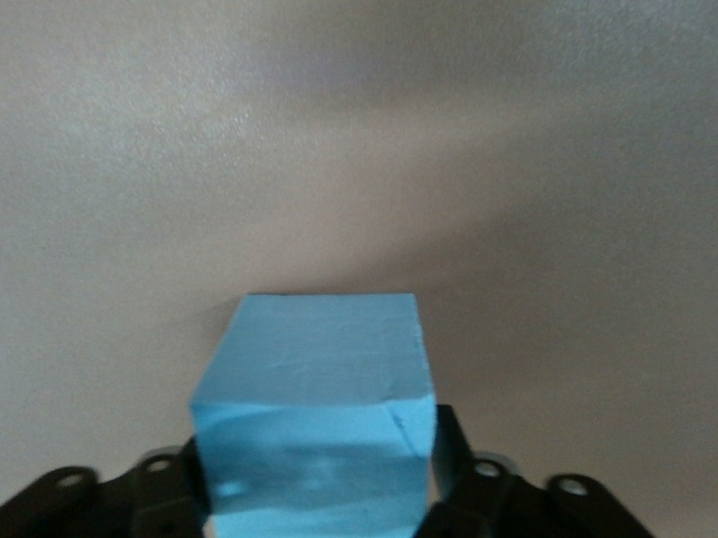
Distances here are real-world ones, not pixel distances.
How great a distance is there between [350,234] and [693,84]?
109 mm

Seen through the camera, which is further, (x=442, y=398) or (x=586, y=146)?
(x=442, y=398)

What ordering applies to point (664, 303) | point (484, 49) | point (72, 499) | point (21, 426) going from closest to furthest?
point (72, 499) < point (484, 49) < point (664, 303) < point (21, 426)

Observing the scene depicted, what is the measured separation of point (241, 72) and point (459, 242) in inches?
3.33

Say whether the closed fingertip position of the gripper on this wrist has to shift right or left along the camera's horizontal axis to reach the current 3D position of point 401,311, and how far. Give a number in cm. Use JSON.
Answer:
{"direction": "right", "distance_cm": 2.3}

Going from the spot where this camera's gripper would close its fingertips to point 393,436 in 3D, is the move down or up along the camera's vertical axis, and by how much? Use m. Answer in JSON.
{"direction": "up", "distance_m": 0.023}

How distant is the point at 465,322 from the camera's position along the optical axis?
156mm

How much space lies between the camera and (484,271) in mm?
148

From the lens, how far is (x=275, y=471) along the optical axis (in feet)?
0.359

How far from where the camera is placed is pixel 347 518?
115mm

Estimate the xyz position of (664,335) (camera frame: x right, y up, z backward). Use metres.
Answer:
(0.110, -0.023, -0.157)

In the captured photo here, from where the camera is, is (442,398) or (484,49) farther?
(442,398)

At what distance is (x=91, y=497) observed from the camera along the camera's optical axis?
10.3 cm

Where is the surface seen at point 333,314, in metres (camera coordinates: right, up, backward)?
(-0.009, -0.013, -0.138)

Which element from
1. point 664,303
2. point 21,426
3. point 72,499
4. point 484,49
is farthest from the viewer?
point 21,426

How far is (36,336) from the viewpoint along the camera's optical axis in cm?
16.2

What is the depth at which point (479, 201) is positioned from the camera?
13.9cm

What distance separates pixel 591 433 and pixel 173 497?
0.159 meters

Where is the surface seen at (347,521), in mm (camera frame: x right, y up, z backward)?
(-4, -66, -116)

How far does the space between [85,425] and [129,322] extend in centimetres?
5.8

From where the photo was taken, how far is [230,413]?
10.3cm

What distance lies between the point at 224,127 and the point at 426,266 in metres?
0.078

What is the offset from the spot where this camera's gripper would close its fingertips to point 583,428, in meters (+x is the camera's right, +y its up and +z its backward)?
(0.100, -0.001, -0.011)

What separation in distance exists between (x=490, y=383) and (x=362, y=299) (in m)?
0.062

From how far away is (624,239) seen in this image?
143 mm

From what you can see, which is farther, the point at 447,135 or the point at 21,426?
the point at 21,426

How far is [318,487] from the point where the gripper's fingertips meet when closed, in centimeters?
5.4
